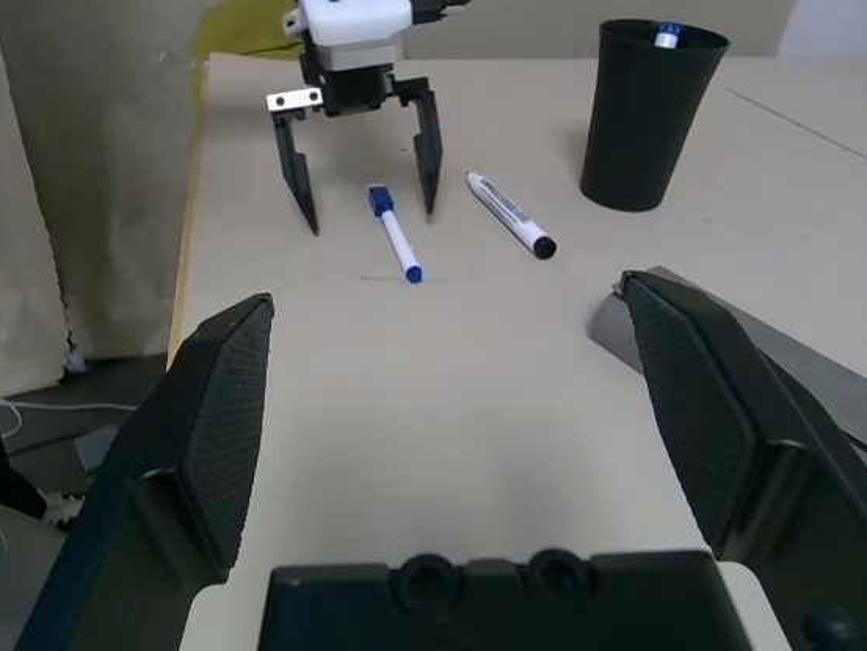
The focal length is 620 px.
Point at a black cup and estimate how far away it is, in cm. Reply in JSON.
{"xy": [649, 87], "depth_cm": 39.7}
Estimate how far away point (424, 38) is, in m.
1.137
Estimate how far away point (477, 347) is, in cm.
32.2
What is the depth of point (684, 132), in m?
0.423
